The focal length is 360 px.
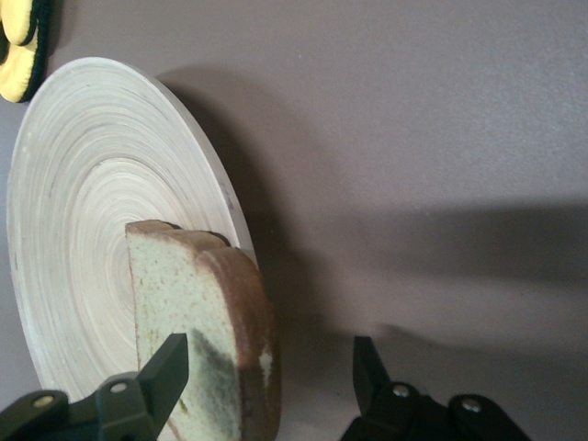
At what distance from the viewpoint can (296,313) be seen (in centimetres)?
19.7

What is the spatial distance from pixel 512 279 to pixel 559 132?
0.056 m

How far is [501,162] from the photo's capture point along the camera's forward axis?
13.4 centimetres

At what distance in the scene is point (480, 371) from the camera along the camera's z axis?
0.146m

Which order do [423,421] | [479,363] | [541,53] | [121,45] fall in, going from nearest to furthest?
[423,421], [541,53], [479,363], [121,45]

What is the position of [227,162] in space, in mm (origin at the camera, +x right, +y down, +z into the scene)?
(-41, -36, 214)

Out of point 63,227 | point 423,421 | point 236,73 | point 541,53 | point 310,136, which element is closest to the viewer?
point 423,421

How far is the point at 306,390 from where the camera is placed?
198 millimetres

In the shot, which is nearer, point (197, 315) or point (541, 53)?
point (541, 53)

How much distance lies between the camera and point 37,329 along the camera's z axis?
310mm

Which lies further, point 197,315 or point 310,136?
point 310,136

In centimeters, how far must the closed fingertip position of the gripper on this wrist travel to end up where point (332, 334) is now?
3.6

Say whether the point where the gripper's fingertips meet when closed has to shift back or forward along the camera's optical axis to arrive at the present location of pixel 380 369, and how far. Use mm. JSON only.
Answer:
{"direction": "back", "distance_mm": 40}

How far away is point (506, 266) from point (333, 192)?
0.265ft

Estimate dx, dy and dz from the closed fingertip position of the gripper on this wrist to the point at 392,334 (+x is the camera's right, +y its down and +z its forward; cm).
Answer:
(5.6, -0.7, 0.2)

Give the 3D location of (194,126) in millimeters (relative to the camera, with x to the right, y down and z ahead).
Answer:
(-51, -48, 176)

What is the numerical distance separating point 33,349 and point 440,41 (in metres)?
0.384

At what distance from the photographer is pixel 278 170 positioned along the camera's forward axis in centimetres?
19.3

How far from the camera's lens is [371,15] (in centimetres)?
15.6

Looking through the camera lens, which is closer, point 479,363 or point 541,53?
point 541,53

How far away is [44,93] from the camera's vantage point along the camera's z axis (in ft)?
0.806

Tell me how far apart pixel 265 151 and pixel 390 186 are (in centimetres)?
7.4

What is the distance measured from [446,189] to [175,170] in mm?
148

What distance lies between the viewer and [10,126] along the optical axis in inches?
15.12

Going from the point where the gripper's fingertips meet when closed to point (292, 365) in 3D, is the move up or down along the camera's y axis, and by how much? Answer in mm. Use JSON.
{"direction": "down", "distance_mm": 22}

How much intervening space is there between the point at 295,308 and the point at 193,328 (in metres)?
0.057

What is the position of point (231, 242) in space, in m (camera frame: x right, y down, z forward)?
(-0.030, 0.010, 0.168)
